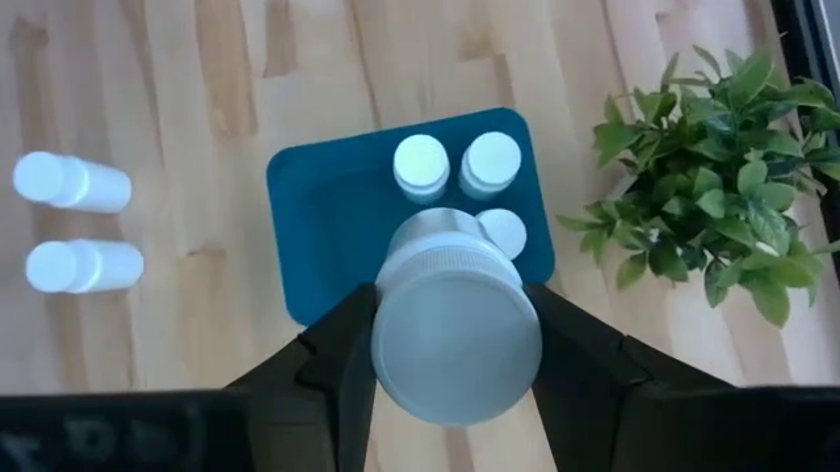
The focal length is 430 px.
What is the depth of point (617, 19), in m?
0.37
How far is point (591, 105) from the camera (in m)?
0.37
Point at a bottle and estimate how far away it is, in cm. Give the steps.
Location: (421, 161)
Opposite edges: (394, 169), (449, 169)
Size in pixels = 449 - 394 = 55 px
Physical size ~ 3.8 cm
Distance from the camera = focal length * physical size / size in pixels = 430 * 3.8 / 55 = 29.7 cm
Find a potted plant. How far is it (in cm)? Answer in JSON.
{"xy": [722, 165], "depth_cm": 23.2}
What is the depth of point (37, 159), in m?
0.30
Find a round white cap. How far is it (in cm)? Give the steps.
Location: (503, 224)
Opposite edges: (487, 211), (523, 247)
Size in pixels = sqrt((523 - 487)**2 + (247 - 211)**2) = 51 px
Physical size ~ 3.4 cm
Distance from the camera = focal length * physical size / size in pixels = 430 * 3.4 / 51 = 28.7 cm
